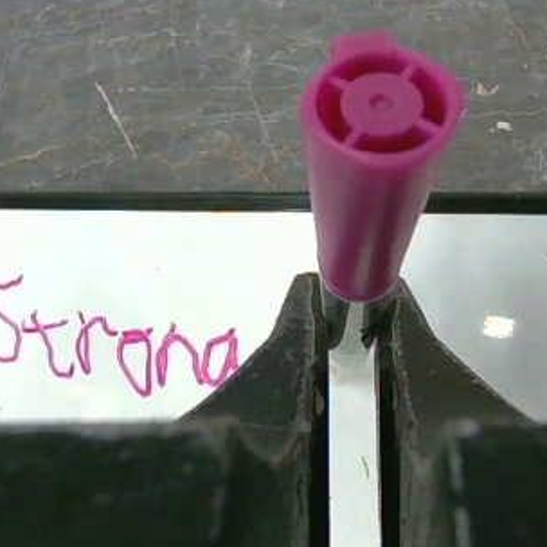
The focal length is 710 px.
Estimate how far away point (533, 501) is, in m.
0.032
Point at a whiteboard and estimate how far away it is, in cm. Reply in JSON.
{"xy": [27, 308], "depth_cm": 23.8}
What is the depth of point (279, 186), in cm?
37.8
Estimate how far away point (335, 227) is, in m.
0.074
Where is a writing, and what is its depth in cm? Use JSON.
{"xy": [146, 351], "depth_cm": 22.8}
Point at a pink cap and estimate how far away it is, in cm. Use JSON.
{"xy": [382, 108], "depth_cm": 5.8}
